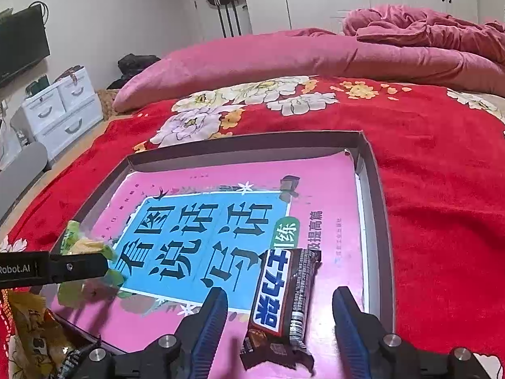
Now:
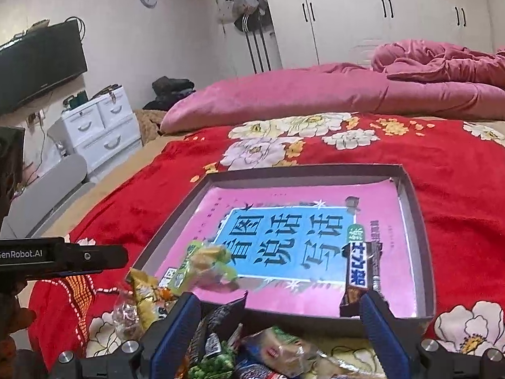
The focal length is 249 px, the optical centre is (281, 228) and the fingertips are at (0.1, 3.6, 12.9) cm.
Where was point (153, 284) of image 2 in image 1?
[32, 307]
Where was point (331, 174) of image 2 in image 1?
[268, 147]
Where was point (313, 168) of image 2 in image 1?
[246, 139]
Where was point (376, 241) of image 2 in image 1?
[311, 247]
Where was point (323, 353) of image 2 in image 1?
out of view
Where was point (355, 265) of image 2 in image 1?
[267, 289]
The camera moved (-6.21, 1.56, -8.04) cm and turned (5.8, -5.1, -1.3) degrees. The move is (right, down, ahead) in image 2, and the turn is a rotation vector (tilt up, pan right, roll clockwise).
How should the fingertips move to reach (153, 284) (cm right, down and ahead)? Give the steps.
Same point in image 1: (32, 307)
Lens distortion: too large to triangulate
Depth: about 19.9 cm
Right of the camera: about -11.6 cm
Down from the camera: about 5.0 cm
Offset = (right, down, depth) - fingertips = (-11.6, 5.0, 19.9) - (0.1, 3.6, 12.9) = (-11.7, 1.4, 7.0) cm
Would closing now pinch that exact spot? no
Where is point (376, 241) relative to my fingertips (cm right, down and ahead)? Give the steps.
Same point in image 1: (311, 247)
Lens distortion: too large to triangulate
Depth: about 23.2 cm
Right of the camera: about 9.3 cm
Down from the camera: about 1.3 cm
Offset = (right, down, depth) - fingertips = (9.3, 1.3, 23.2) - (0.1, 3.6, 12.9) = (9.2, -2.3, 10.3) cm
Would closing now pinch that exact spot? no
